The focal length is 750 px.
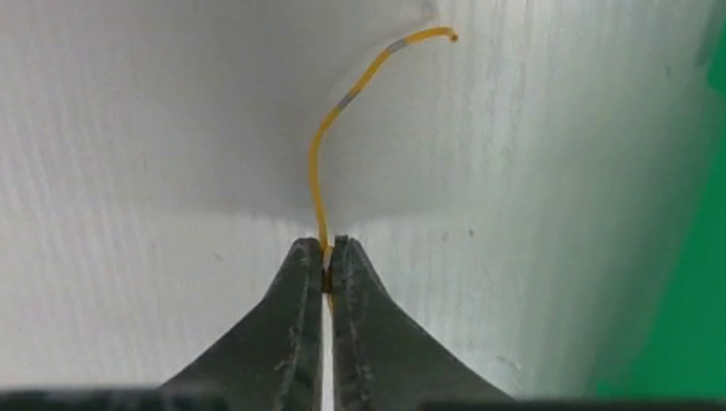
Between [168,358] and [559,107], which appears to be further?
[168,358]

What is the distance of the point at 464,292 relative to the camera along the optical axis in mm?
172

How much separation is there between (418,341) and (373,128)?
6.7 centimetres

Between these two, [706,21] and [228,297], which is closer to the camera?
[706,21]

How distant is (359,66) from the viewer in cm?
14.4

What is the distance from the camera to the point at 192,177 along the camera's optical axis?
0.509 feet

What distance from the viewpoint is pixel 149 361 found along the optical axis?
7.03 inches

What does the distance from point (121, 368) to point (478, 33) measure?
114mm

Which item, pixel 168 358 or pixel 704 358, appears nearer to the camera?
pixel 704 358

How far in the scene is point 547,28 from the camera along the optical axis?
0.466 ft

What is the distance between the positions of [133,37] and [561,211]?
0.313ft

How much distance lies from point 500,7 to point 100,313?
11.1 cm

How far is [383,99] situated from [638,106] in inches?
2.02

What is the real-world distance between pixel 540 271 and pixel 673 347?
3.2cm

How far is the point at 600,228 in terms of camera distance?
0.540 feet

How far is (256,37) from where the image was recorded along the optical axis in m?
0.14

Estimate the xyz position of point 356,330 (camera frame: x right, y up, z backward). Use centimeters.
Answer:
(-0.1, -1.6, -9.5)

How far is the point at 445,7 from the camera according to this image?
13.9 cm

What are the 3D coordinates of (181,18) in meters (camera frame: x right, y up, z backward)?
(-0.035, 0.036, -0.139)

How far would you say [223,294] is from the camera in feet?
0.56

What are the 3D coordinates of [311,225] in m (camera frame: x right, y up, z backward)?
(-0.011, -0.004, -0.162)
